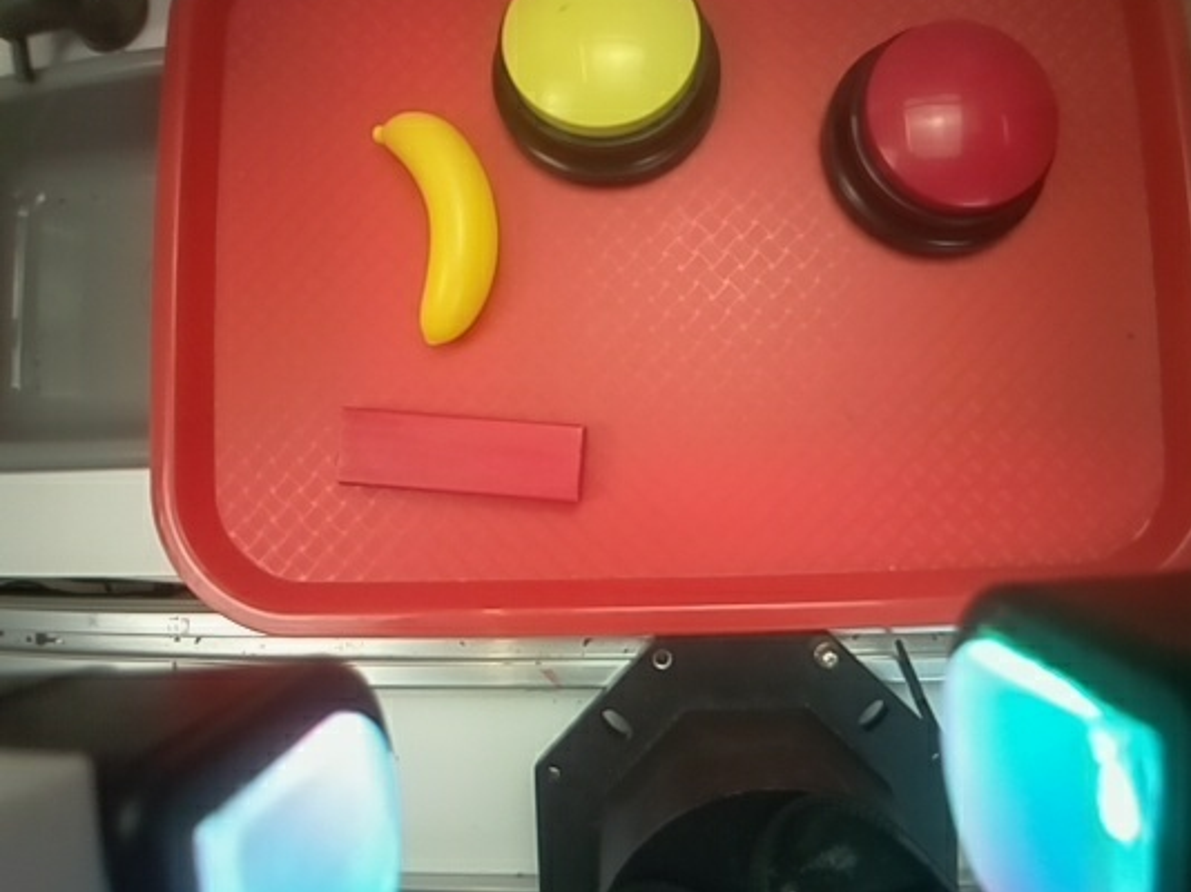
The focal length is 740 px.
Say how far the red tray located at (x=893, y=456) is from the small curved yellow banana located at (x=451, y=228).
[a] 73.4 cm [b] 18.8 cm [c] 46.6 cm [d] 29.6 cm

b

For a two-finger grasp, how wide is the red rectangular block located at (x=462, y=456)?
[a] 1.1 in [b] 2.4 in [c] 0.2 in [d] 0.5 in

a

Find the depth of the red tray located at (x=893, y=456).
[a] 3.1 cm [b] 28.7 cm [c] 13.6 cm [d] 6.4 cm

b

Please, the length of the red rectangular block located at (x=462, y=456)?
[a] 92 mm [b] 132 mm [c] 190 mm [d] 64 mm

a

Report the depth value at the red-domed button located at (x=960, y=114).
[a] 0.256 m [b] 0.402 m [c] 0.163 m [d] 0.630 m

a

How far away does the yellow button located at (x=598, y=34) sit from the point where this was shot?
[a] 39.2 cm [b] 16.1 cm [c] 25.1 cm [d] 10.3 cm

c

